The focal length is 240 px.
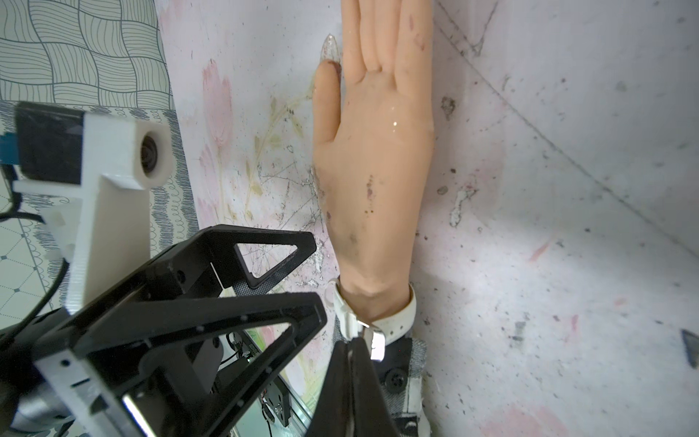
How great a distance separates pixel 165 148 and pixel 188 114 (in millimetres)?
407

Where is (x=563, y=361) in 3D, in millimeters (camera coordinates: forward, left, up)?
(112, -99, -63)

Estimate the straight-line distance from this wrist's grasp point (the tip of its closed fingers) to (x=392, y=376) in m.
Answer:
0.06

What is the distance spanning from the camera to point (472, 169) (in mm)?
123

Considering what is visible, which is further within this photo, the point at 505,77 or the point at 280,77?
the point at 280,77

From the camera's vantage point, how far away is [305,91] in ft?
0.67

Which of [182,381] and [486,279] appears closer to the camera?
[182,381]

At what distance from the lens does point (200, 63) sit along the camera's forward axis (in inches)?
14.27

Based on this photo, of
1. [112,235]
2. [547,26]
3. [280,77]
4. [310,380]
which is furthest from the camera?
[310,380]

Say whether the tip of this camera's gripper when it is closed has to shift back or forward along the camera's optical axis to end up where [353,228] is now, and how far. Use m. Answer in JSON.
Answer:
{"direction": "forward", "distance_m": 0.028}

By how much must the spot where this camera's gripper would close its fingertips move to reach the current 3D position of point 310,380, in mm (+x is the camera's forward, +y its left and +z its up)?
(210, 45, -143)

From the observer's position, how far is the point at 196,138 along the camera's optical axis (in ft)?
1.48

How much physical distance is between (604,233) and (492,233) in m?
0.04

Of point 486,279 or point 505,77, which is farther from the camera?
point 486,279

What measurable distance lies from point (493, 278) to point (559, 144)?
64 millimetres

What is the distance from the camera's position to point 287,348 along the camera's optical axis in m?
0.11

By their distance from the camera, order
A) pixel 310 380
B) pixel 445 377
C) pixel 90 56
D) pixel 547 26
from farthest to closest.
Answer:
pixel 90 56
pixel 310 380
pixel 445 377
pixel 547 26

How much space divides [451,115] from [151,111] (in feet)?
2.08

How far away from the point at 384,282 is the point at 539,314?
73mm

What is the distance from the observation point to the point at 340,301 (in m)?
0.14

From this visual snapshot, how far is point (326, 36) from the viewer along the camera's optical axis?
0.17 meters

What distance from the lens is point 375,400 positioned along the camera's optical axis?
0.07 m

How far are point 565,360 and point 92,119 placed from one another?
230mm

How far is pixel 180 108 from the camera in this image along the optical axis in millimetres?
490

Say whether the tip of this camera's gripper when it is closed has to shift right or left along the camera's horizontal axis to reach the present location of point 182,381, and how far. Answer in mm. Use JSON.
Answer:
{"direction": "left", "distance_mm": 65}

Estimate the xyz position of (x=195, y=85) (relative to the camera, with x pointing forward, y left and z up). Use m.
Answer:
(0.396, 0.244, 0.193)

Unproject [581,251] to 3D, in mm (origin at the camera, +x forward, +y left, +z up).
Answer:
(100, -96, -15)
